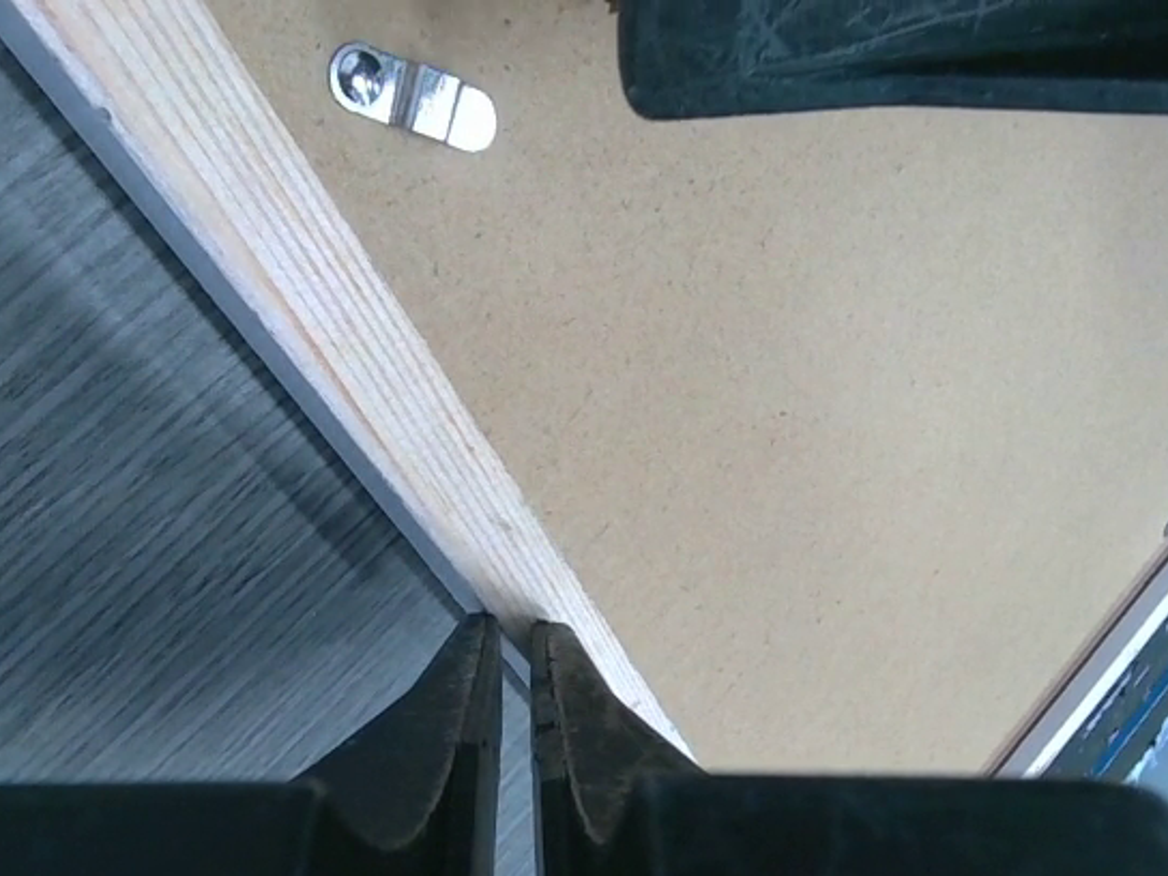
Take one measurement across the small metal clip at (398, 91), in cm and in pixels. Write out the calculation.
Physical span ≈ 2.3 cm
Opposite edges: (329, 67), (495, 125)
Span in pixels = √((495 − 329)² + (125 − 67)²) = 176 px
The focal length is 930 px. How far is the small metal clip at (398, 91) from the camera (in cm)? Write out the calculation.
Depth = focal length × physical span ÷ span in pixels = 930 × 2.3 ÷ 176 = 12.2 cm
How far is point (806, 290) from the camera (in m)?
0.172
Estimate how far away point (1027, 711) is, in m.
0.329
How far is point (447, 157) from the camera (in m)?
0.122
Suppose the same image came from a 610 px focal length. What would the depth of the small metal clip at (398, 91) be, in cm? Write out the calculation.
Depth = focal length × physical span ÷ span in pixels = 610 × 2.3 ÷ 176 = 8.0 cm
